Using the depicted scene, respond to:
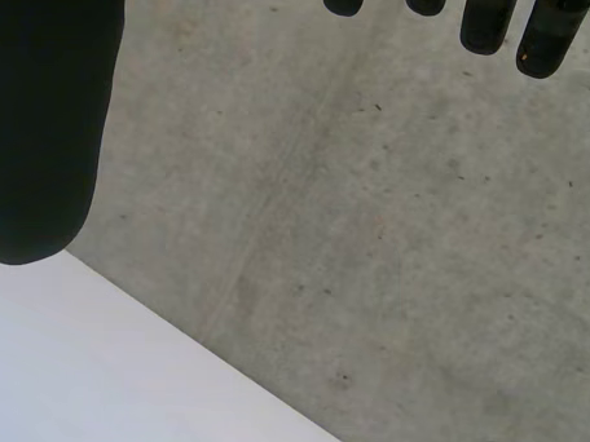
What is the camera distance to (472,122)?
650 millimetres

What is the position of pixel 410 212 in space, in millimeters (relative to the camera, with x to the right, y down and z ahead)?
(156, -12, 678)

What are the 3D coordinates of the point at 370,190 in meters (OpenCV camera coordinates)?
(0.104, -0.042, 0.695)

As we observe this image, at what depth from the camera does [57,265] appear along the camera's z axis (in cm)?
79.9

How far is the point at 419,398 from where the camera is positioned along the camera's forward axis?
0.68 metres

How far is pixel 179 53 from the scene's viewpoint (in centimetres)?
79.0

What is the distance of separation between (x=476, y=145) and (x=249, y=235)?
1.127ft

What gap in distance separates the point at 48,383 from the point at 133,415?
0.303ft

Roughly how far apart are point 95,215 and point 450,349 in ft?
1.92

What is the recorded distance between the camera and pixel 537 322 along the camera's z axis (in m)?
0.63

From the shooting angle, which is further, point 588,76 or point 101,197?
point 101,197

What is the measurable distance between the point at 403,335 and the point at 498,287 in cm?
14.0

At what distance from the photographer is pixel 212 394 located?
2.198 ft

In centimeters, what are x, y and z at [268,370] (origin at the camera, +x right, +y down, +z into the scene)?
(-3.7, 21.3, 74.7)

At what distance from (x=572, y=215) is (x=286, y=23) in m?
0.47

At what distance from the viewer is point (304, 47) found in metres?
0.72

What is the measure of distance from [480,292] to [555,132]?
0.23 meters

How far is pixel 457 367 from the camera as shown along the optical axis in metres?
0.66

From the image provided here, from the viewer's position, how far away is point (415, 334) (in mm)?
678
